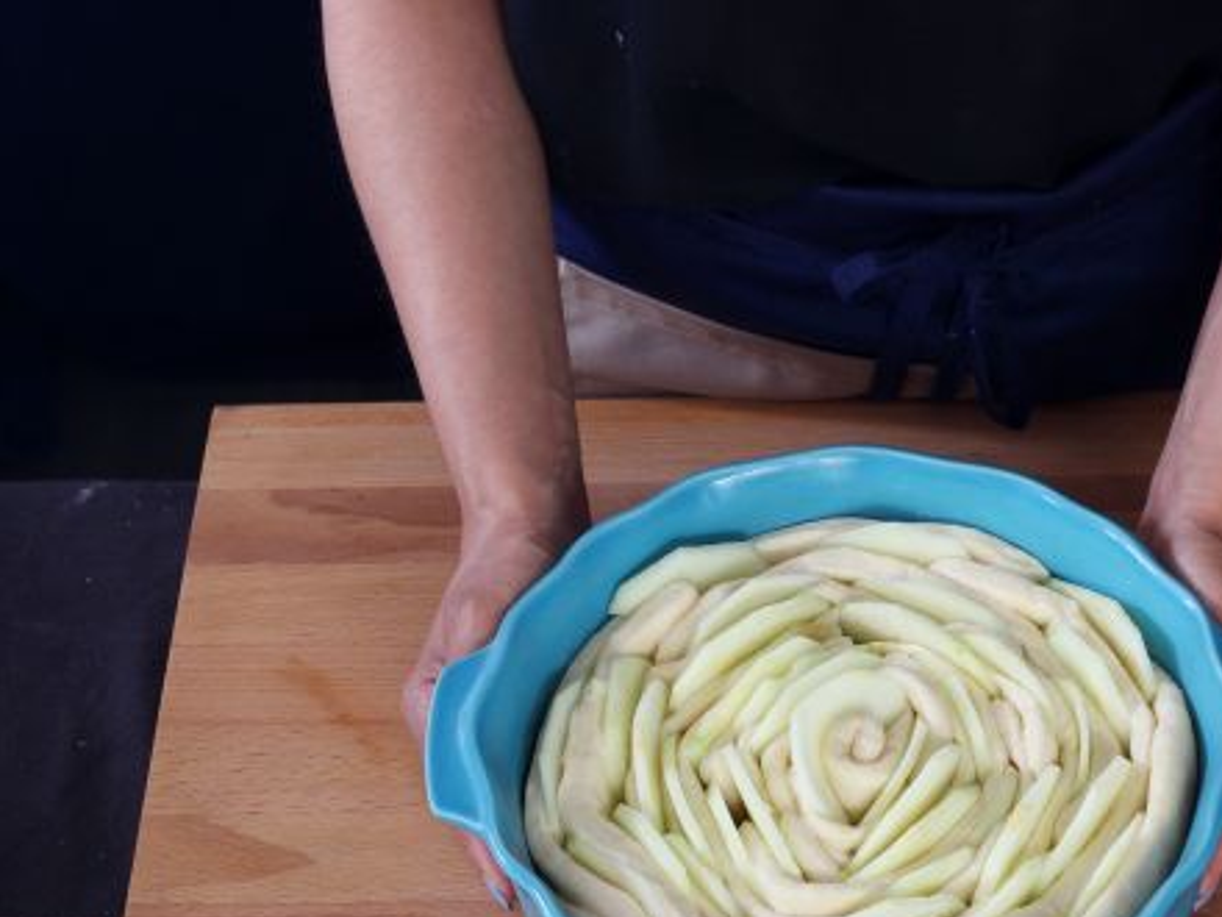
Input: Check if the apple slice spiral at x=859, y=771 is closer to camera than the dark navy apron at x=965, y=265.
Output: yes
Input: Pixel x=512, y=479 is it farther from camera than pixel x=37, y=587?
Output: no
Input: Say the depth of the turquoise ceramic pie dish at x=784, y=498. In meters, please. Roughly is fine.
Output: 1.4 meters
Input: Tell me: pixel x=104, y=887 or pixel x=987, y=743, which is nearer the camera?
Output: pixel x=987, y=743
